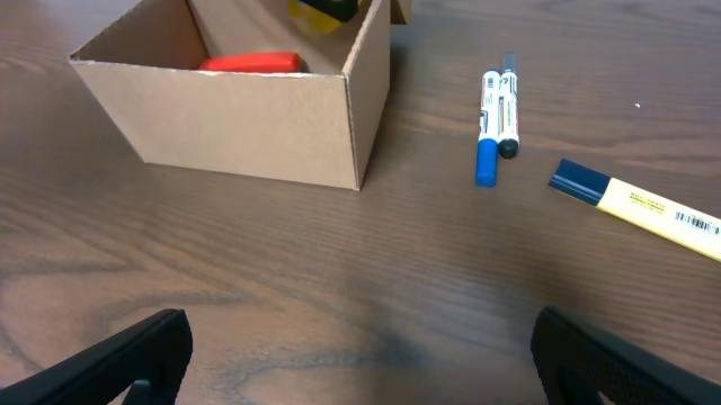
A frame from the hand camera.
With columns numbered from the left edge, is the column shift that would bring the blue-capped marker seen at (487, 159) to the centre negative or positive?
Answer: negative
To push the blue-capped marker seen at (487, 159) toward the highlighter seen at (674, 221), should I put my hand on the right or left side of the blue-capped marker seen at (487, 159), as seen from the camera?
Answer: left
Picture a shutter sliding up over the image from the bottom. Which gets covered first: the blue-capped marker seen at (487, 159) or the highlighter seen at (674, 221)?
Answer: the highlighter
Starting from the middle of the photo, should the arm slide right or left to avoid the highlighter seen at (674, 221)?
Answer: left
